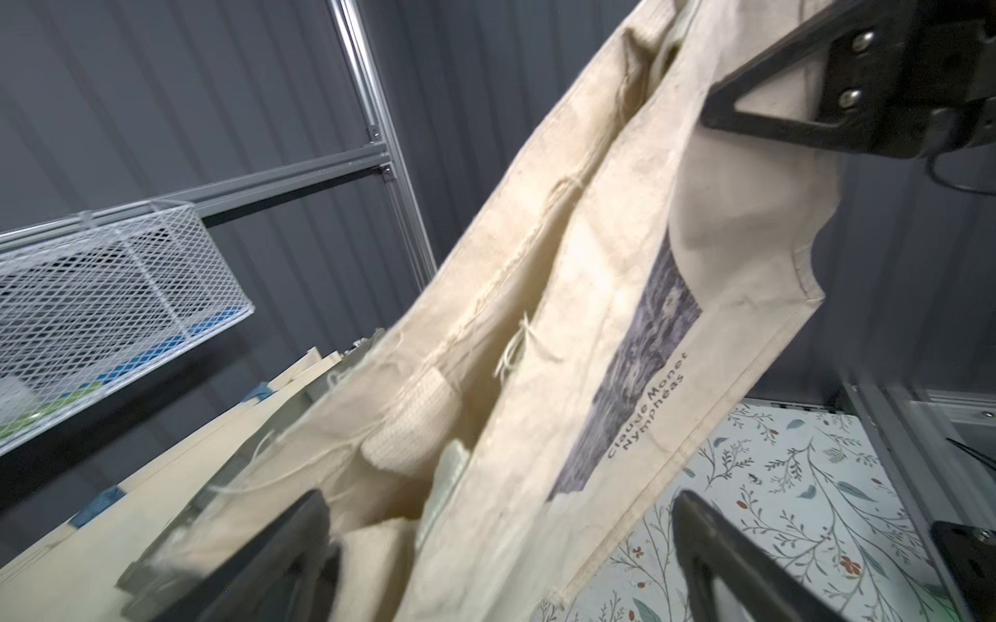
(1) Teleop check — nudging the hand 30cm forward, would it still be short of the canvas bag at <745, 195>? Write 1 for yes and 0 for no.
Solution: 0
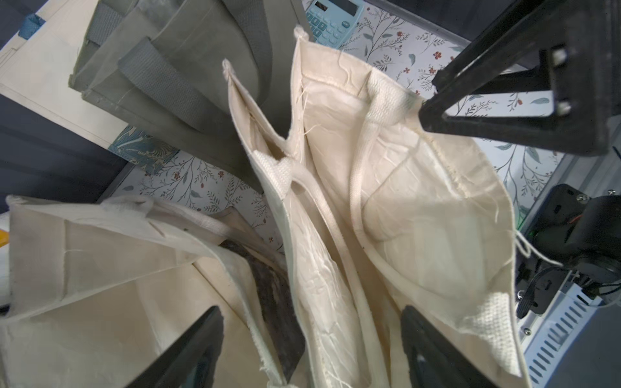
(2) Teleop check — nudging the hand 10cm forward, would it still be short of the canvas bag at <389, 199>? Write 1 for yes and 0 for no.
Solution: 1
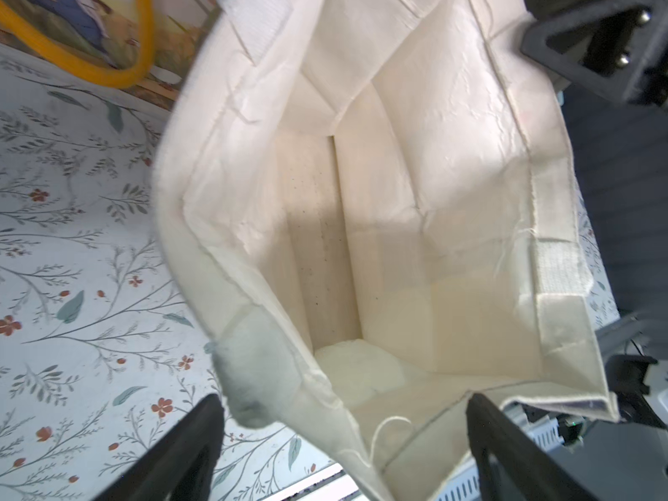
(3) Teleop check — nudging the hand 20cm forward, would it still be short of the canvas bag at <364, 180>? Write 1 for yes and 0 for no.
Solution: 1
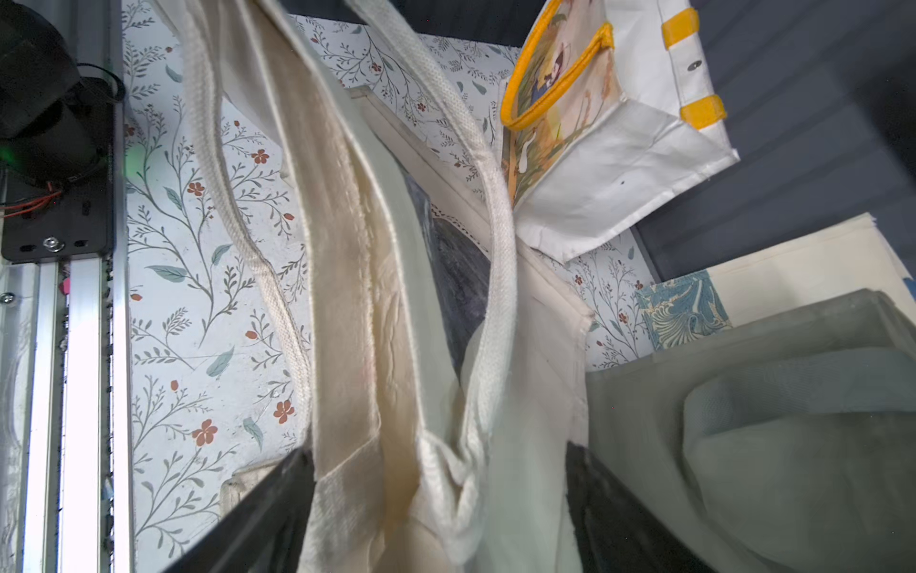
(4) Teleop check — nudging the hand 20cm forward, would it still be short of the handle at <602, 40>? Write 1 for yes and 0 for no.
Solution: 1
